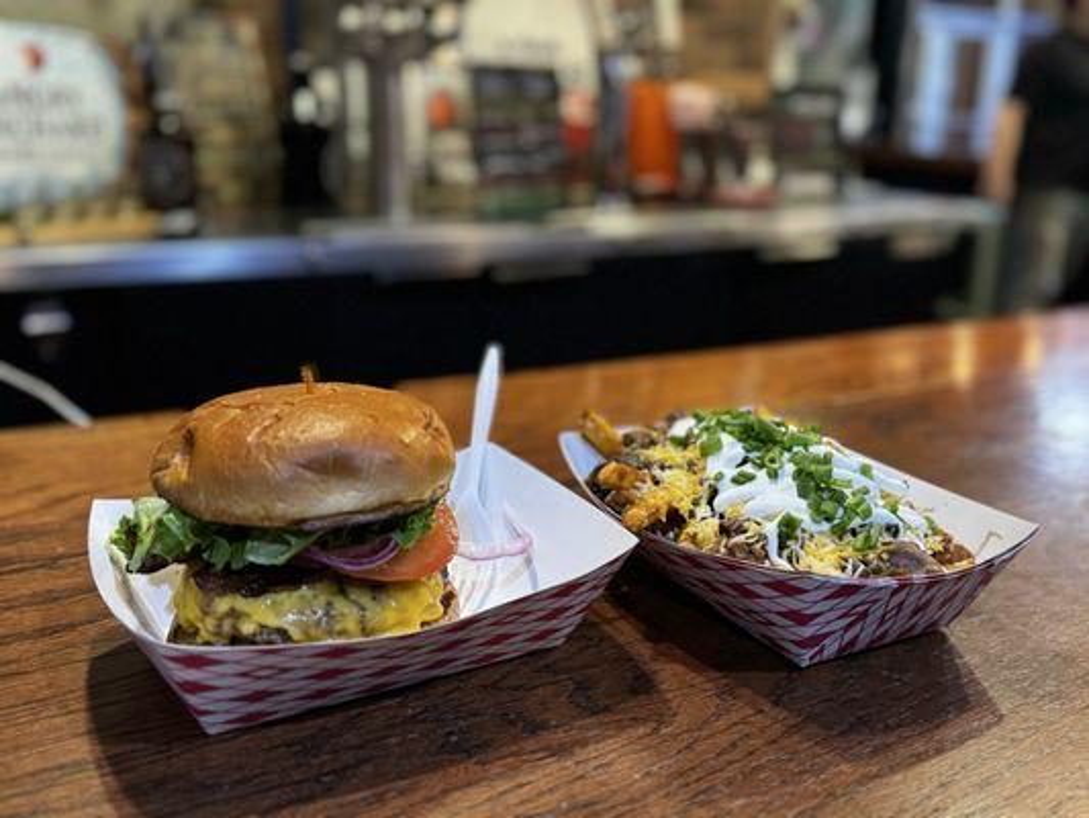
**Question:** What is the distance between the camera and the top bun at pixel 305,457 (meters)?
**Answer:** 0.561 m

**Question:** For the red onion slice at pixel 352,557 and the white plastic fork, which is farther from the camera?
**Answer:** the white plastic fork

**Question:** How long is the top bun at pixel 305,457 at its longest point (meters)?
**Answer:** 0.103 m

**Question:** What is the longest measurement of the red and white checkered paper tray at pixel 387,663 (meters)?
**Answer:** 0.178 m

